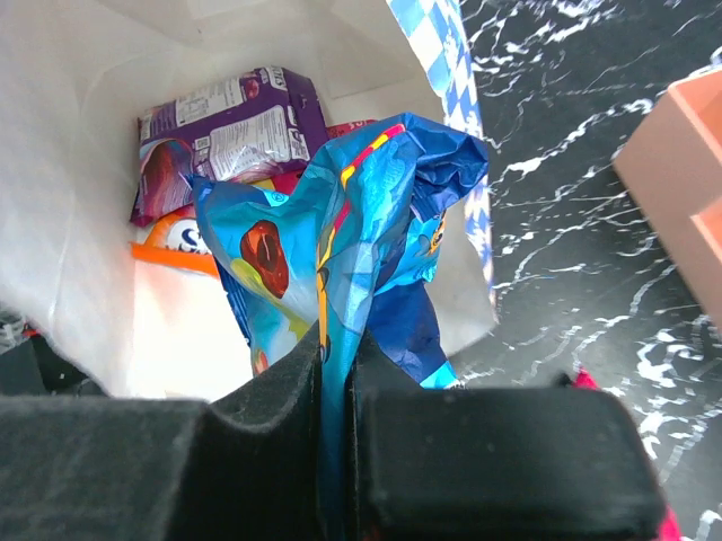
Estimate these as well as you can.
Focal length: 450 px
additional distance the point at <199, 20> beyond the point at <395, 304>: 0.20 metres
true distance the point at <261, 333> to the point at <395, 304>: 0.06 metres
the point at <211, 362> vs the point at <328, 453> nearer: the point at <328, 453>
estimated depth of the point at <222, 154>: 0.34 metres
the point at <678, 410> distance to camera: 0.31 metres
Euclidean distance the point at <199, 20> to the point at <211, 362>: 0.27 metres
the point at <222, 154> to the point at <328, 453> dist: 0.30 metres
